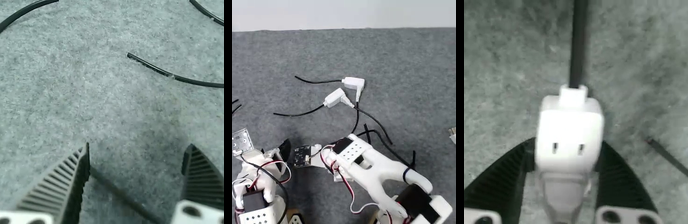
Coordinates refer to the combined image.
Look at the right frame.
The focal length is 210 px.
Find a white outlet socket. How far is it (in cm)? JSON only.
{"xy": [568, 134], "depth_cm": 9.8}
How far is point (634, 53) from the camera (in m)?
0.096
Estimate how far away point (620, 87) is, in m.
0.104
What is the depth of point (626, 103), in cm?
10.8
